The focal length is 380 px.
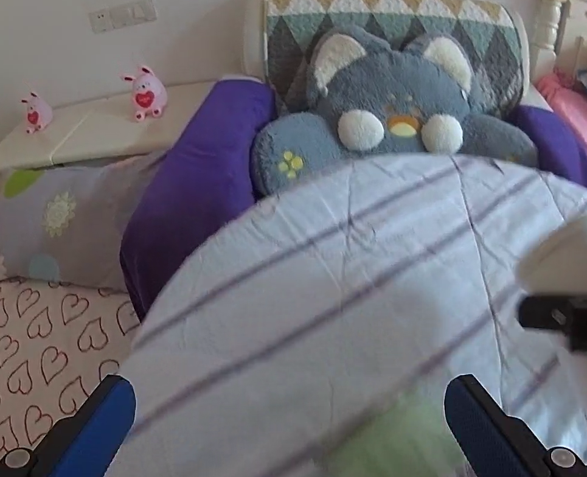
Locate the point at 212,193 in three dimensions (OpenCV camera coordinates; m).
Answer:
(-0.132, -0.075, 0.605)

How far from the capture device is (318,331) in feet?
0.777

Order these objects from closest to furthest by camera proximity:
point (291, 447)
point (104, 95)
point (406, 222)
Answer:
point (291, 447) < point (406, 222) < point (104, 95)

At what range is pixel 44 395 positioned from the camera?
62.9 centimetres

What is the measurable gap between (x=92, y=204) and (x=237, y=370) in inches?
29.90

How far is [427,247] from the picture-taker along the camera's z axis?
0.282 meters

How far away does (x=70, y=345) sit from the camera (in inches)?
28.02

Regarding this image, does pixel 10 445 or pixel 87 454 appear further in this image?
pixel 10 445

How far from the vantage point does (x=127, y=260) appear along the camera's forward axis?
1.768 feet

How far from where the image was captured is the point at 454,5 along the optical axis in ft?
2.552

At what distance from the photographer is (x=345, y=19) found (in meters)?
0.802

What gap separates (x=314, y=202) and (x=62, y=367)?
2.307 feet

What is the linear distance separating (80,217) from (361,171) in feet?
2.409

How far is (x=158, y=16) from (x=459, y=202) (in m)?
1.123

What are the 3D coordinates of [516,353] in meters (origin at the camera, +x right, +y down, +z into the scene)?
(0.152, 0.074, 0.212)

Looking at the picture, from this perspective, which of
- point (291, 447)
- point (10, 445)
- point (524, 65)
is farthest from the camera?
point (524, 65)

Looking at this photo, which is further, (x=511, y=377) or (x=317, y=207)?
(x=317, y=207)

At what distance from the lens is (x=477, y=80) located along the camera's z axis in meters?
0.785

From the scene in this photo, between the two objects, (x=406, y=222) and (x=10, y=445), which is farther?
(x=10, y=445)

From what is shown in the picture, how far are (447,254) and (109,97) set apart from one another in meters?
1.346

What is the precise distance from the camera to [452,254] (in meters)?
0.276

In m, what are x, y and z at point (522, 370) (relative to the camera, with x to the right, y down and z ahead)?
(0.153, 0.084, 0.203)

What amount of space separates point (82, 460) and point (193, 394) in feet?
0.483
